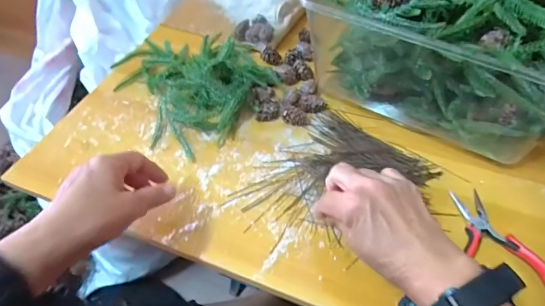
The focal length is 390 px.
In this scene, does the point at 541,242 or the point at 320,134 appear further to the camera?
the point at 320,134

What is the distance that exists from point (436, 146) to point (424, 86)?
7.4 cm

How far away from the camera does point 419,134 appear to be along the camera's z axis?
486 mm

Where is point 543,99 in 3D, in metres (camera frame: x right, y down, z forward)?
(0.251, -0.050, 0.363)

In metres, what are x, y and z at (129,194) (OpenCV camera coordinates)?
(-0.119, 0.034, 0.326)

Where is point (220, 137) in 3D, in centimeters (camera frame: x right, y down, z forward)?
(-6.5, -1.9, 49.1)

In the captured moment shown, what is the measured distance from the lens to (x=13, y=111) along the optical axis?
656 millimetres

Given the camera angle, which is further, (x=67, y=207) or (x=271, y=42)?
(x=271, y=42)

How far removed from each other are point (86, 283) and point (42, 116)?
1.279 feet

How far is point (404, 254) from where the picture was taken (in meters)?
0.29

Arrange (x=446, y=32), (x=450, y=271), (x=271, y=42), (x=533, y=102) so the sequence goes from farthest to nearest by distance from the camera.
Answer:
(x=271, y=42), (x=446, y=32), (x=533, y=102), (x=450, y=271)

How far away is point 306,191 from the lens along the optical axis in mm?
431

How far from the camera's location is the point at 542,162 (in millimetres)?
446

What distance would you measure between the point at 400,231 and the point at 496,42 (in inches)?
8.81

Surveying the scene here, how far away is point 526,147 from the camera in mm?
411

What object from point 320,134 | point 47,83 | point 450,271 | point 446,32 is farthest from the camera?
point 47,83

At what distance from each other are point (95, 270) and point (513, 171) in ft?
2.64

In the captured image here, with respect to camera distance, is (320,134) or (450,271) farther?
(320,134)

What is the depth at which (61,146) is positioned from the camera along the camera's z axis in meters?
0.49

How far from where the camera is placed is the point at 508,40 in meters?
0.38

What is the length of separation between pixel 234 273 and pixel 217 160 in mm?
144

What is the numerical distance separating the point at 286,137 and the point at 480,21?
9.53 inches

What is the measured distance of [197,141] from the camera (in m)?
0.49
